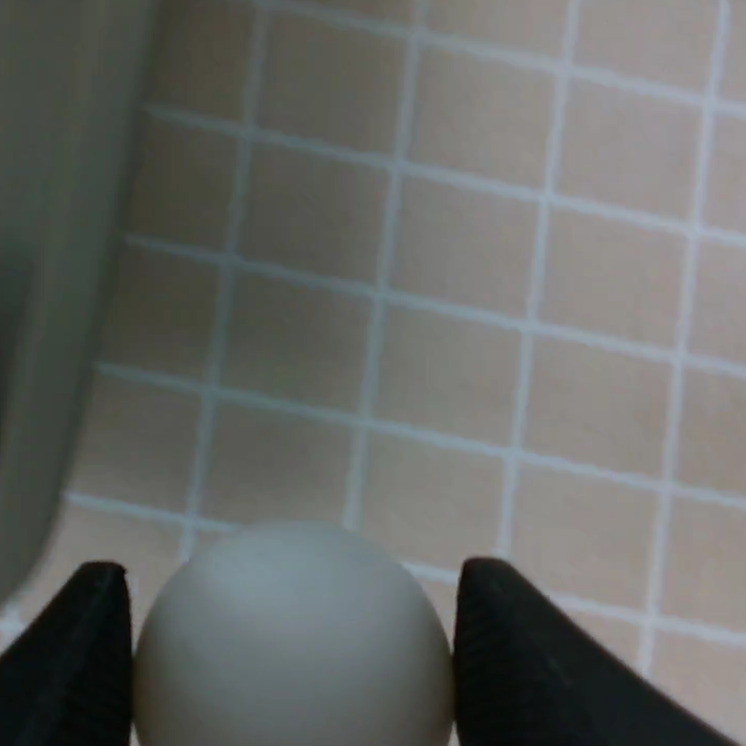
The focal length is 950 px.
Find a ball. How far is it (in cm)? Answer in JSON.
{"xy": [293, 647], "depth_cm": 10.1}
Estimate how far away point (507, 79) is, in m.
0.300
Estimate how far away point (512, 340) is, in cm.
29.6
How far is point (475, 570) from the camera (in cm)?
11.1
